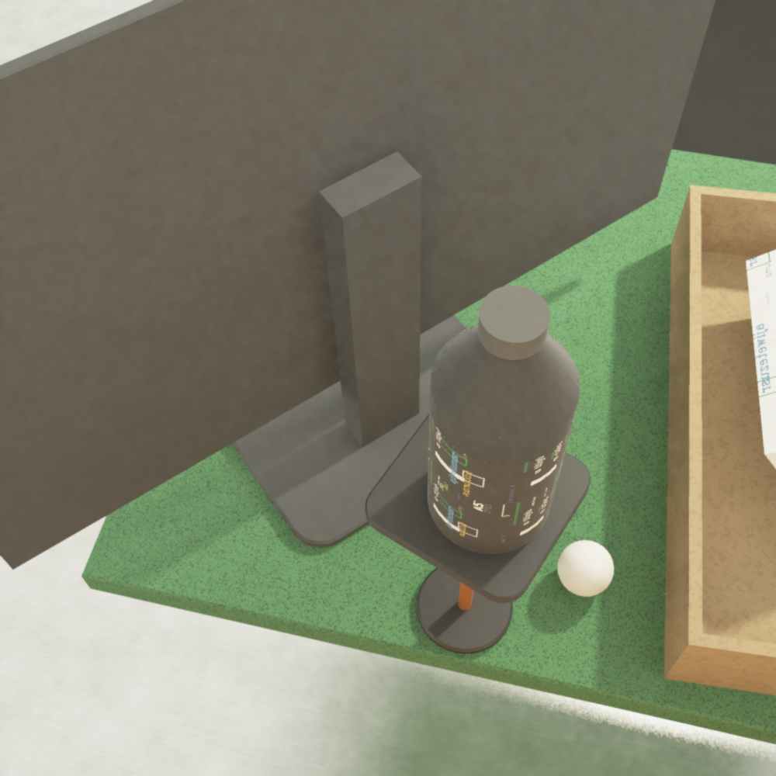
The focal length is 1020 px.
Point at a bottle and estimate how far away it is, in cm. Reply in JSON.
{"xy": [499, 424], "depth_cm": 45.3}
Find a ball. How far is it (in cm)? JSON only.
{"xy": [585, 568], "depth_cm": 71.8}
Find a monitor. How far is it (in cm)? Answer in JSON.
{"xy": [292, 228], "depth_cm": 60.1}
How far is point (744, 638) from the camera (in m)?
0.725
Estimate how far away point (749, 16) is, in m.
1.049
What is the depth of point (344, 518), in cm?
77.3
